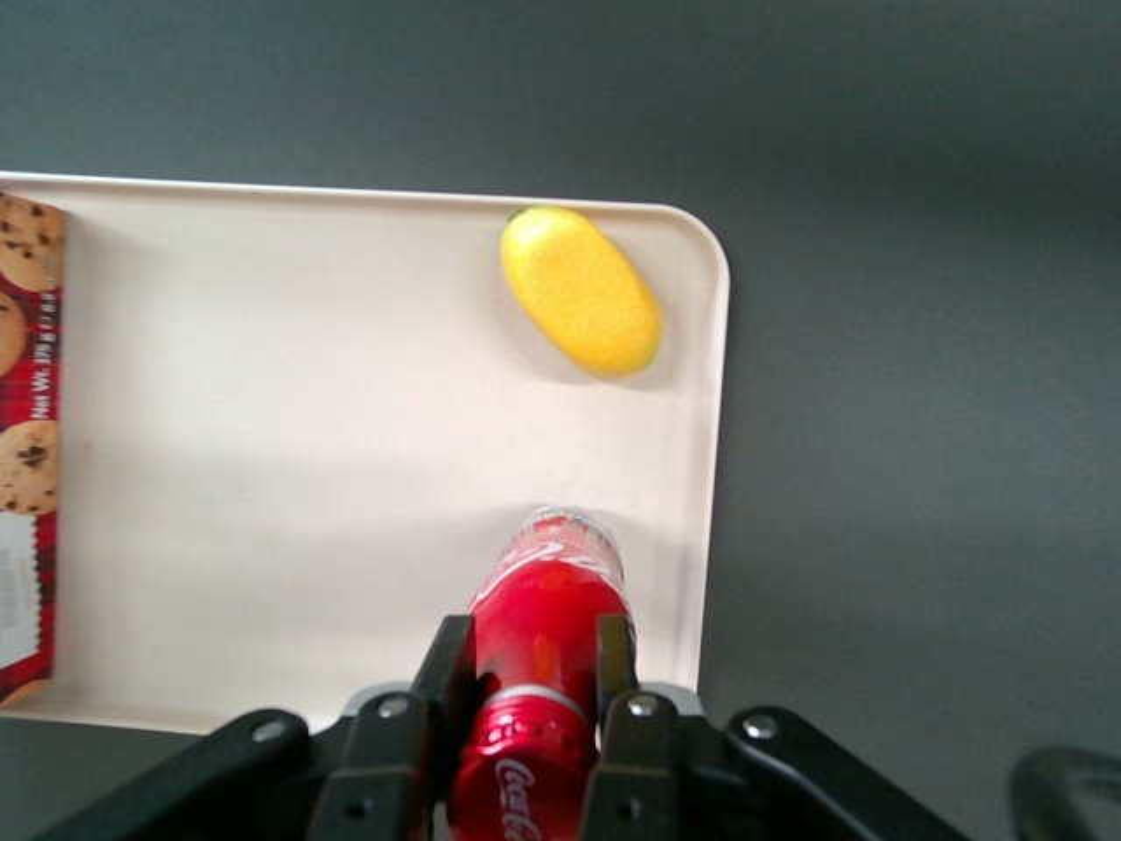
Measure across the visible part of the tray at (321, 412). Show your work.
Real size ≈ 32.0 cm
Opposite edges: (61, 450), (712, 481)
Size in the image = sqrt((712 - 61)^2 + (481 - 450)^2) = 652 px
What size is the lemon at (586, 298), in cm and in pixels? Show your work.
Real size ≈ 8.3 cm
Opposite edges: (517, 212), (642, 368)
Size in the image = sqrt((642 - 517)^2 + (368 - 212)^2) = 200 px
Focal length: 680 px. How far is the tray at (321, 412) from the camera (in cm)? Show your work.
Depth = focal length * real size / size in the image = 680 * 32.0 / 652 = 33.4 cm
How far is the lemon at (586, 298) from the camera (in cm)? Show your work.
Depth = focal length * real size / size in the image = 680 * 8.3 / 200 = 28.2 cm
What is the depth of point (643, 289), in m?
0.278
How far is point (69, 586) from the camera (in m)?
0.336
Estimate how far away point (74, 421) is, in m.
0.330
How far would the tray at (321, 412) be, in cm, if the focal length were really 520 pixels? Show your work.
Depth = focal length * real size / size in the image = 520 * 32.0 / 652 = 25.5 cm
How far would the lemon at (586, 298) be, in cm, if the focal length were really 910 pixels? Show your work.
Depth = focal length * real size / size in the image = 910 * 8.3 / 200 = 37.8 cm
